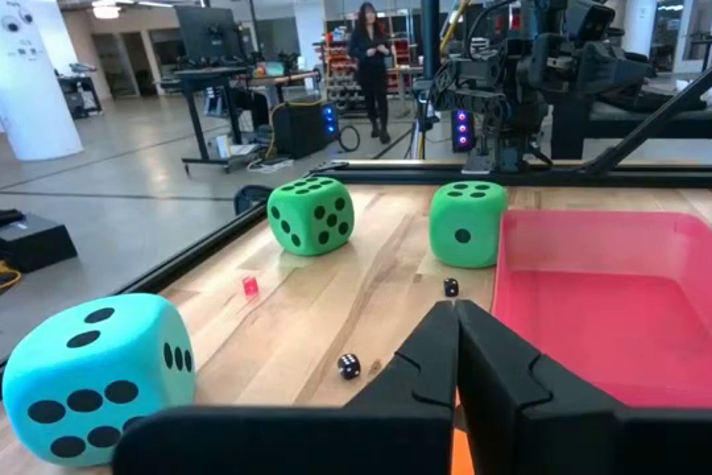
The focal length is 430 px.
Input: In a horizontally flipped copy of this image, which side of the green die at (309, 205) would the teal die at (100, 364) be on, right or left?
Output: Right.
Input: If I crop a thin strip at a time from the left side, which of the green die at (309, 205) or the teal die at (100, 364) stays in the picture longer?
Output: The green die.
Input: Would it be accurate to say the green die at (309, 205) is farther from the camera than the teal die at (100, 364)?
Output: Yes.
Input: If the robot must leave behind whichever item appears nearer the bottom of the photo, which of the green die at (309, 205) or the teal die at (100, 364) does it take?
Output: The green die.
